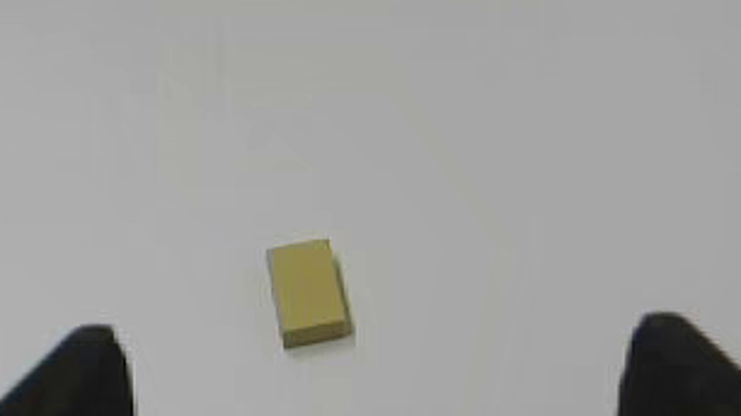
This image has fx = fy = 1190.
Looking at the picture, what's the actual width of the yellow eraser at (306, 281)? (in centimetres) 2.1 centimetres
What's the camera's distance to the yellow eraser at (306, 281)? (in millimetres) 376 millimetres
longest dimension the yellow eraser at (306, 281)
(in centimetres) 3.2 centimetres
